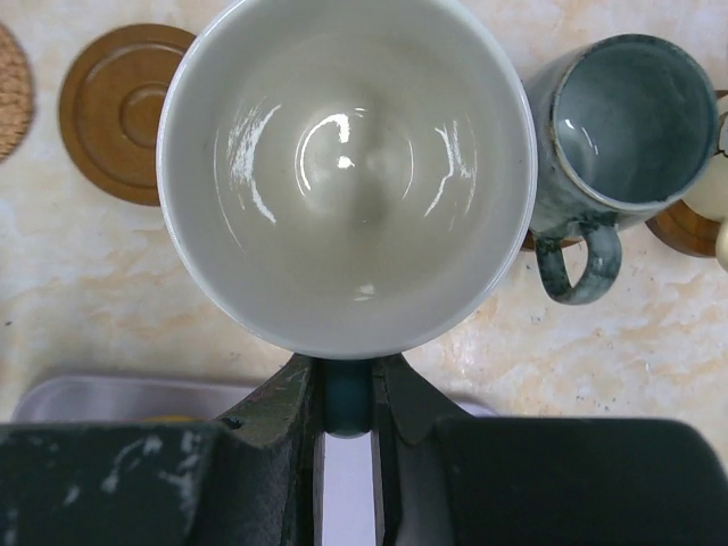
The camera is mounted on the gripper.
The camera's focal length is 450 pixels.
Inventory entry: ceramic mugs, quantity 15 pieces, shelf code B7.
### How far away does point x=627, y=66 sit from the point where this was shot? Answer in a sentence.
I'd estimate 218 millimetres.

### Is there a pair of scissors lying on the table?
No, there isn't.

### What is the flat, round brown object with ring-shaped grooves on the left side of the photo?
A wooden coaster

### Estimate the camera's range to the grey-green cup at x=620, y=125. Answer in a sentence.
Its depth is about 258 millimetres.

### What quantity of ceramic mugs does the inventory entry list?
The entry lists 15 pieces.

### Give me the range from the camera to point x=316, y=134. Tell me briefly.
Roughly 135 millimetres from the viewpoint.

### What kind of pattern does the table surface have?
A marbled, stone-like pattern

### The white cup at x=347, y=171 — depth? Answer in a sentence.
The white cup at x=347, y=171 sits about 139 millimetres away.

